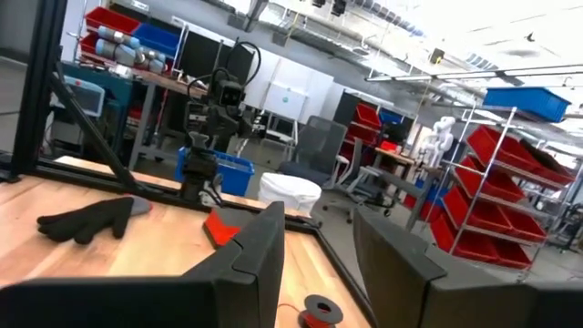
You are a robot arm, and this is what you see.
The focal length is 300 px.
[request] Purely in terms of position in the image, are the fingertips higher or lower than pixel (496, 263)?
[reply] Higher
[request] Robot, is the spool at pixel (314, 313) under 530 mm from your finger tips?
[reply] Yep
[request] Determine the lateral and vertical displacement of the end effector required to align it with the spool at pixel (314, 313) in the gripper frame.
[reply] 23 mm to the right; 321 mm down
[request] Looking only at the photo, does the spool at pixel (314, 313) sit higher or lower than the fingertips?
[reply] Lower
